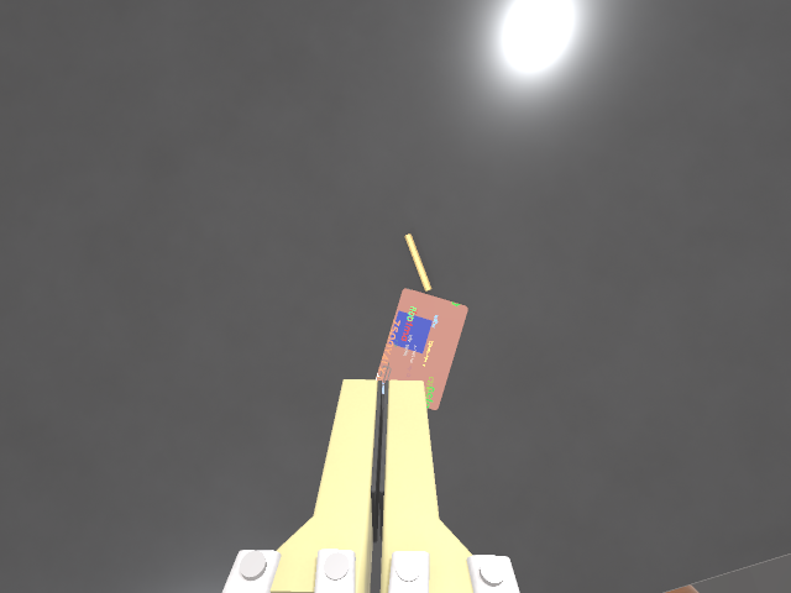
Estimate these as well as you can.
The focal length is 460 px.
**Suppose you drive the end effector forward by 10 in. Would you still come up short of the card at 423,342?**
no

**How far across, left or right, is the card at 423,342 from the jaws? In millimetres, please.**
22 mm right

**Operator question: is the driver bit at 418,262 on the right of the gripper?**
yes

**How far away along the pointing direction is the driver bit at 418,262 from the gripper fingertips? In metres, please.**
approx. 0.222 m

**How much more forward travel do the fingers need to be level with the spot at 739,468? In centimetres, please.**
approx. 12.1 cm

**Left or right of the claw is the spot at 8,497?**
left

